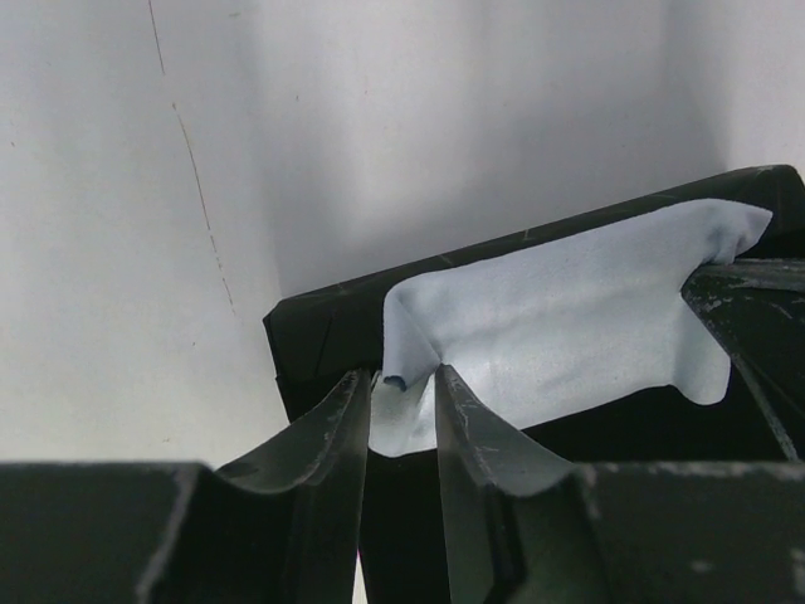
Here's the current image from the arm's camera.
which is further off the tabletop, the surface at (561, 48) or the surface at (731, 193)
the surface at (731, 193)
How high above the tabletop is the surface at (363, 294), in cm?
approximately 2.2 cm
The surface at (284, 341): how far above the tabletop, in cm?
approximately 2.5 cm
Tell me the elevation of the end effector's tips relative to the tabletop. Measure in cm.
approximately 2.2 cm
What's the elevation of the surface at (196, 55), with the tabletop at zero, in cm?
approximately 0.0 cm
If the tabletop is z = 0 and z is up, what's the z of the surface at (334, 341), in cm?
approximately 2.6 cm
